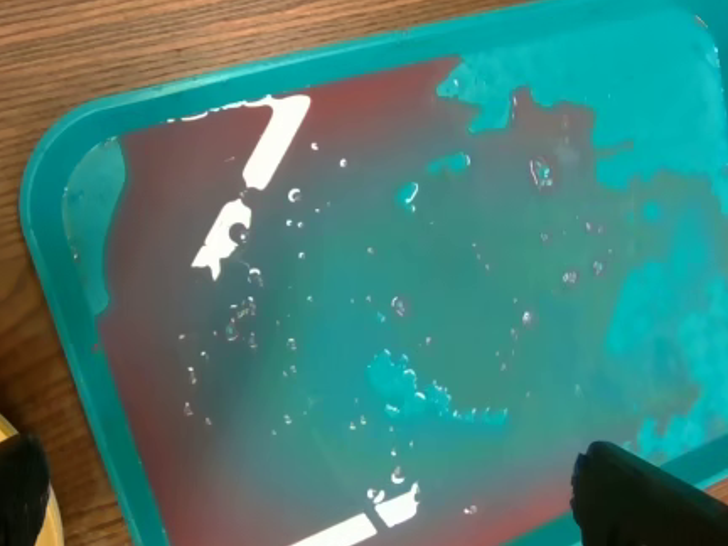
(1) How far is the fingertip position from the tray at <59, 219>, in mm? Roughly is fine.
Solution: 192 mm.
